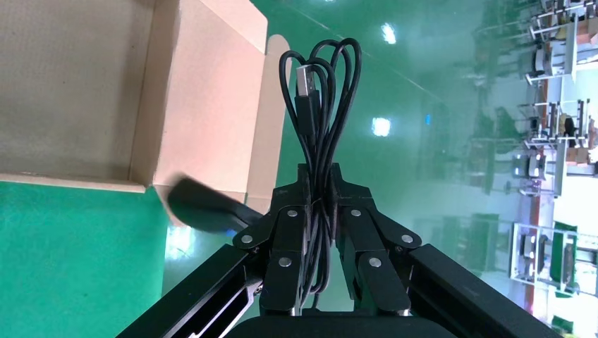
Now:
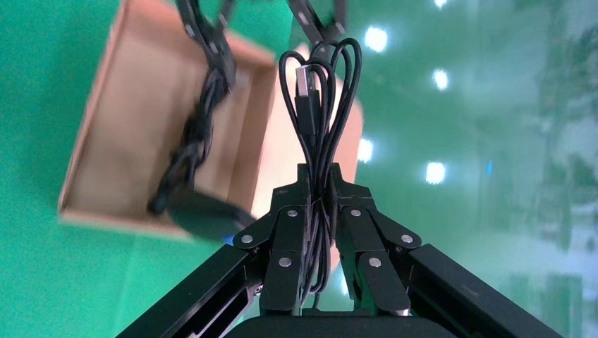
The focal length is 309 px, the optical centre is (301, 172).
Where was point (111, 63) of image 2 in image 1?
out of view
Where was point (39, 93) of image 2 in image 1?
out of view
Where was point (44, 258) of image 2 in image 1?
out of view
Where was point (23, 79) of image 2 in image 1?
out of view
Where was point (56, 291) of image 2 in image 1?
out of view
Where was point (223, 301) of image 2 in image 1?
on the gripper
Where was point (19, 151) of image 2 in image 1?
out of view
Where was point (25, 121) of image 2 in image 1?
out of view
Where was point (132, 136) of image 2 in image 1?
out of view
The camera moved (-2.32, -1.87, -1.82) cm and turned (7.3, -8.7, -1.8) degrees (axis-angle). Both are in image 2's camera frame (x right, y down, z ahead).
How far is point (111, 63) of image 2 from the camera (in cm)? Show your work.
In image 1: out of view, so can't triangulate
Depth by eye ≈ 32.5 cm
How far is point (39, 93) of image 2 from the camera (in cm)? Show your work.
In image 1: out of view, so can't triangulate
Depth by eye ≈ 30.3 cm
